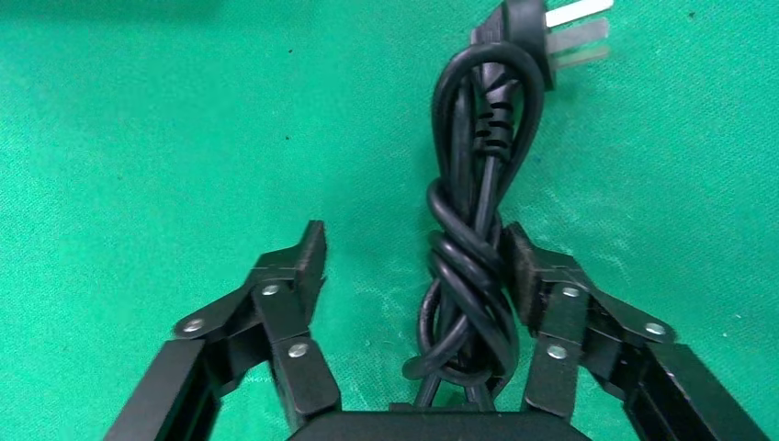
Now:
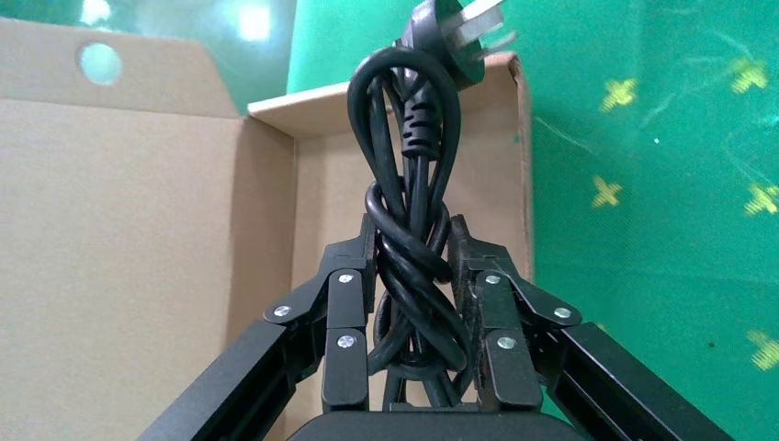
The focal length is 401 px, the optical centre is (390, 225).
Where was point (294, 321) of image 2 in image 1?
on the gripper
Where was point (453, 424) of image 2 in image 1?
on the gripper
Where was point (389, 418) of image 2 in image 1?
on the gripper
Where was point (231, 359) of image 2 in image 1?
on the gripper
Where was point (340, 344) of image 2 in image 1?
on the gripper
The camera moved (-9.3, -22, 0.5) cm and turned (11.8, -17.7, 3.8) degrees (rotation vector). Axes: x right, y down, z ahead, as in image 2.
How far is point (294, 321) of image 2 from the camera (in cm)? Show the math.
Same point in image 1: it moves with the camera, so can't triangulate
Depth: about 10.1 cm
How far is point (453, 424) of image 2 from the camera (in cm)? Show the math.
Same point in image 1: it moves with the camera, so can't triangulate
Depth: about 6.7 cm
